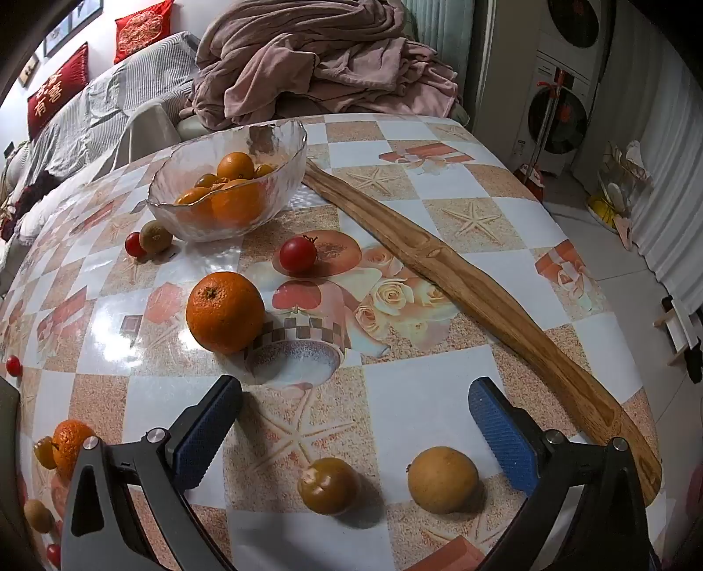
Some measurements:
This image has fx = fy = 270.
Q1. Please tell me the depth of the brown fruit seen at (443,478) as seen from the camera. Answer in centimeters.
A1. around 7.3 cm

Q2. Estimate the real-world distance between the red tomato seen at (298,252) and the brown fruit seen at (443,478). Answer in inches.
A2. around 4.9 in

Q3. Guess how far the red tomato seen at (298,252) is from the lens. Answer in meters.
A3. around 0.142 m

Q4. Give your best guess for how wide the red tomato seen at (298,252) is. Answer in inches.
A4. around 0.8 in

